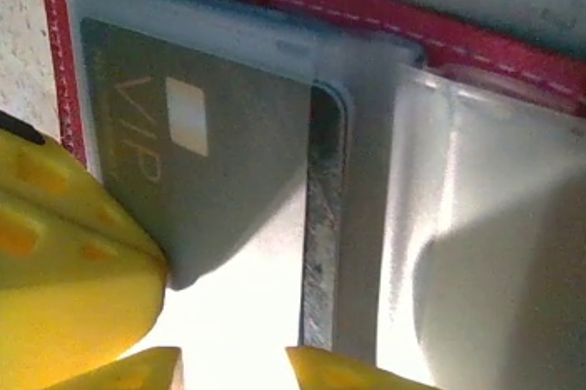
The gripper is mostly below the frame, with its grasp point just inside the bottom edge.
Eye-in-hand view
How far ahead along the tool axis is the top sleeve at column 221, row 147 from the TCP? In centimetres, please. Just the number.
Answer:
1.9
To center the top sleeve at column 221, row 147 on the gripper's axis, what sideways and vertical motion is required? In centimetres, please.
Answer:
0.2 left, 2.8 up
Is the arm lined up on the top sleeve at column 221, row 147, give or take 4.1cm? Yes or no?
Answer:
yes
